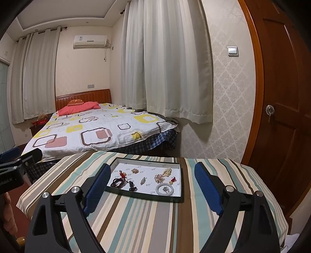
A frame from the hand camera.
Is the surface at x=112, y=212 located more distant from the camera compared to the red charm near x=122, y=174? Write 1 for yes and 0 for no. 0
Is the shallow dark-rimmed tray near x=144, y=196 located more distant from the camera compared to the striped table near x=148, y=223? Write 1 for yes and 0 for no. 1
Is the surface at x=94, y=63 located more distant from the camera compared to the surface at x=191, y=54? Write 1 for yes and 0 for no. 1
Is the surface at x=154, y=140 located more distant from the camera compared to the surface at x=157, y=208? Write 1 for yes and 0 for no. 1
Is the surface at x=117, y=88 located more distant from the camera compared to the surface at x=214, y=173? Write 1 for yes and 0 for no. 1
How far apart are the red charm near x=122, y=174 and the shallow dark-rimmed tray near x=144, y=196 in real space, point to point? 17.3cm
